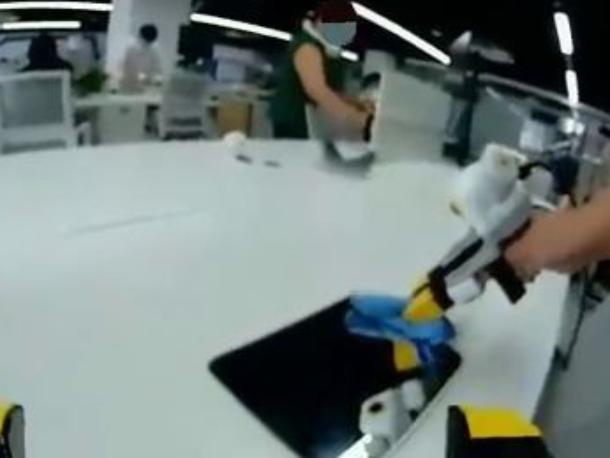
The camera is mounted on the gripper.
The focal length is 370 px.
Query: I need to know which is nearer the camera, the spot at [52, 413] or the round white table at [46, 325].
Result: The spot at [52, 413].
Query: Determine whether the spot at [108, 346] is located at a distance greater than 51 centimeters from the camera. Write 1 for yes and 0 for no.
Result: 0
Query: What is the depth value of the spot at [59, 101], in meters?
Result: 1.535 meters.
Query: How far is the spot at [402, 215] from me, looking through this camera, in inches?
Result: 32.7 inches.
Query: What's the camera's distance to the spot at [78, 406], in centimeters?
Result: 21.6 centimeters.
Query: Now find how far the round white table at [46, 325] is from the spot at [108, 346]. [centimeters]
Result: 7.0 centimeters.
